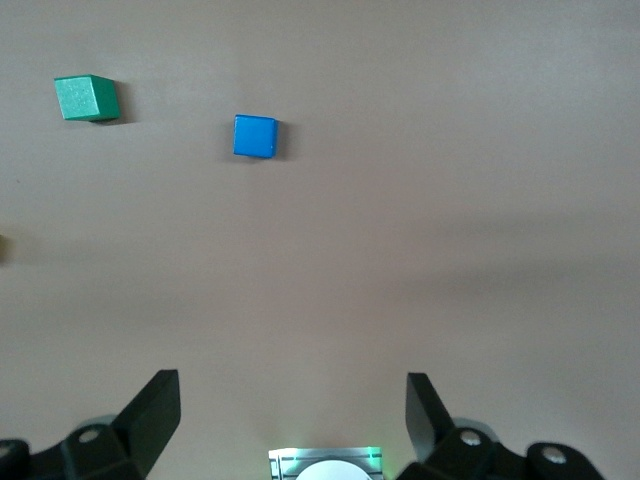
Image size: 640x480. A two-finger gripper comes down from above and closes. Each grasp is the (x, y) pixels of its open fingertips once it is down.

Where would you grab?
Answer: [[90, 67], [111, 129]]

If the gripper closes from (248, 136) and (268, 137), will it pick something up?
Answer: No

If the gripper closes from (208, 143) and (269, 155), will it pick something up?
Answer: No

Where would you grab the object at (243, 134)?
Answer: [[231, 134], [286, 139]]

